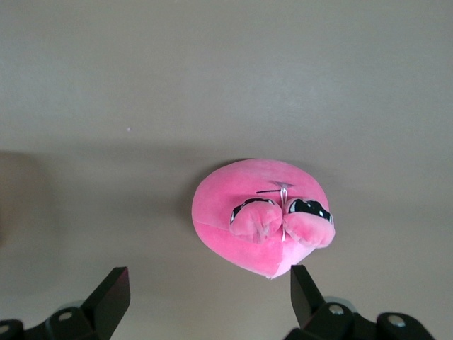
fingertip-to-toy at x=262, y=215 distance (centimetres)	10.7
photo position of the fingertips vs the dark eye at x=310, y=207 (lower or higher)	lower
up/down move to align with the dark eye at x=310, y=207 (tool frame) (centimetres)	0.9 up
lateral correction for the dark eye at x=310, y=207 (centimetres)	9.7 to the right
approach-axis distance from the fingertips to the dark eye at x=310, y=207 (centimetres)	11.9
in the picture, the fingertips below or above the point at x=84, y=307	above
